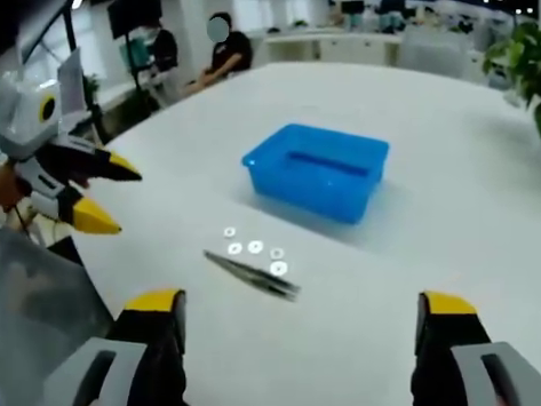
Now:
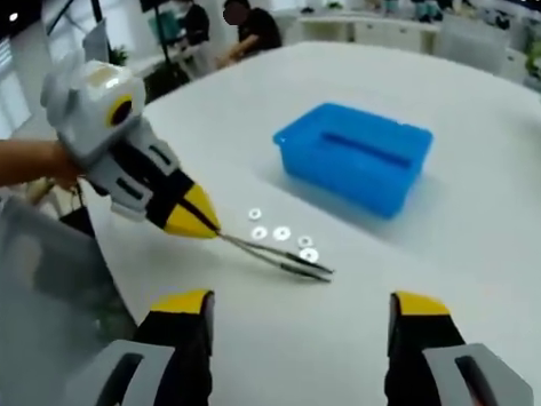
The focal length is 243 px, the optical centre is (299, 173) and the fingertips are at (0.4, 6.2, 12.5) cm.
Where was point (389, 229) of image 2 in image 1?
[354, 235]
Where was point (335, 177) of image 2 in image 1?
[301, 192]
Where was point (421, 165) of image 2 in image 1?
[381, 173]
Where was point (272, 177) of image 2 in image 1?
[244, 198]
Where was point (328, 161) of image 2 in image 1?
[294, 179]
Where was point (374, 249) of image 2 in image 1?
[344, 255]
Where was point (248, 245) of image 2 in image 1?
[224, 260]
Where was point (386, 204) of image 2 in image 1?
[348, 212]
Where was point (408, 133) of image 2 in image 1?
[367, 145]
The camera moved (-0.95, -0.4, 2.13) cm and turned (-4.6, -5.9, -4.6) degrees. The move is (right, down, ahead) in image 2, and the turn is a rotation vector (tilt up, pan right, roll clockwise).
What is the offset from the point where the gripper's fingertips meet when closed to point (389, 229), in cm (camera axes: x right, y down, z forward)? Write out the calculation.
Same point in image 1: (354, 235)
Lens distortion: too large to triangulate
Depth by eye ≈ 23.7 cm
Right of the camera ≈ 9.4 cm
Down from the camera ≈ 5.8 cm
From the fingertips = (right, down, depth) - fingertips = (9.4, 5.8, 23.7) - (0.4, 6.2, 12.5) = (9.0, -0.4, 11.2) cm
Would closing now pinch that exact spot? no
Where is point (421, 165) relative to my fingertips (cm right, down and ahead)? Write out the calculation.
Same point in image 1: (381, 173)
Lens distortion: too large to triangulate
Depth by eye ≈ 22.9 cm
Right of the camera ≈ 12.6 cm
Down from the camera ≈ -0.9 cm
From the fingertips = (right, down, depth) - fingertips = (12.6, -0.9, 22.9) - (0.4, 6.2, 12.5) = (12.2, -7.1, 10.4) cm
Would closing now pinch that exact spot? no
